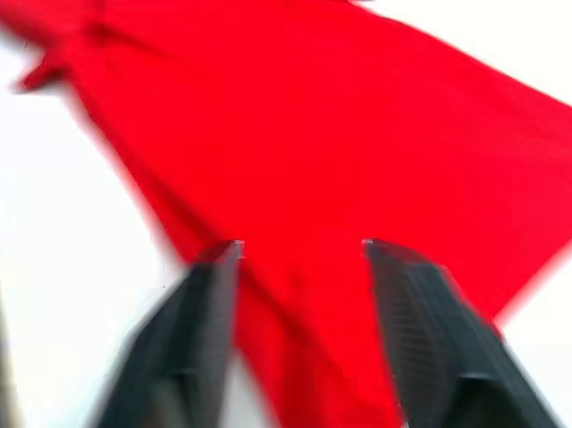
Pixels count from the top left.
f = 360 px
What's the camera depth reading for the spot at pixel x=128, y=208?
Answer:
16.8 centimetres
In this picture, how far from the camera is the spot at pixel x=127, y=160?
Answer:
17.3 centimetres
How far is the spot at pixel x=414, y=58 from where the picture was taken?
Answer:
28.2 centimetres
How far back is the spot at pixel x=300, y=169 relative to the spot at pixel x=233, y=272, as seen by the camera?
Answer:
9.3 centimetres
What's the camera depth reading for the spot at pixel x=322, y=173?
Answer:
18.4 centimetres
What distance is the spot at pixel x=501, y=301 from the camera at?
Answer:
16.1 centimetres
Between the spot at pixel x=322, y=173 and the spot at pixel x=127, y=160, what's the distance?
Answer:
9.5 centimetres
